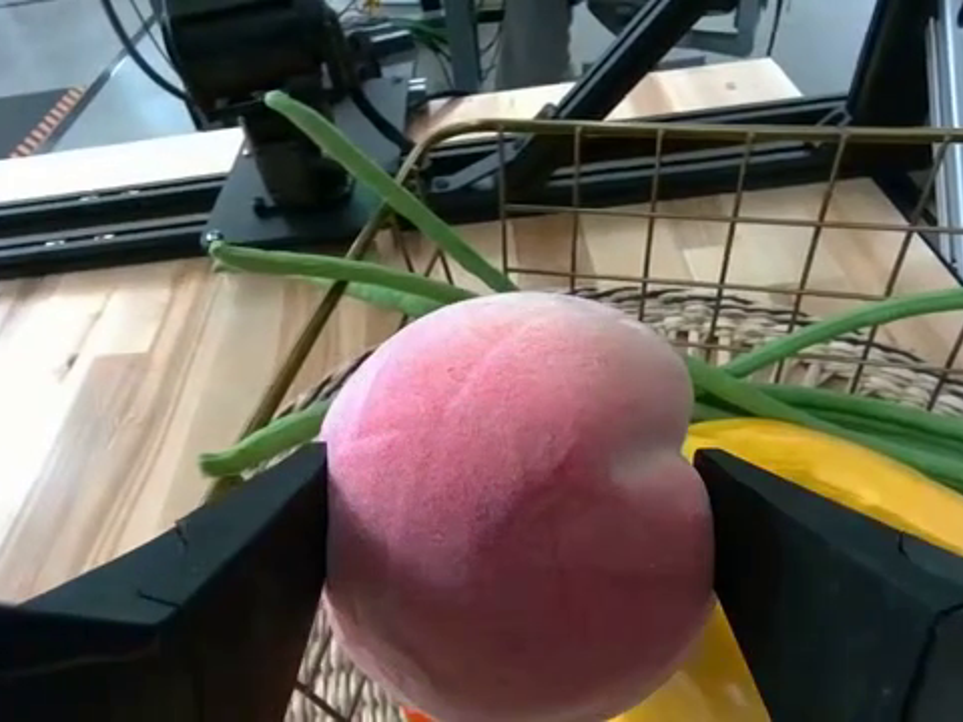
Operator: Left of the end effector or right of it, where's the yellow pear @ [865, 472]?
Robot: right
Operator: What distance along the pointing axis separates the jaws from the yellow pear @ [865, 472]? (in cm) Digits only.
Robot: 8.8
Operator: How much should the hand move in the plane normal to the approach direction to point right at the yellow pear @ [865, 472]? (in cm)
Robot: right 11.8, then down 4.8
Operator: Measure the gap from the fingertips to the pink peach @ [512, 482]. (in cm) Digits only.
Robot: 2.7
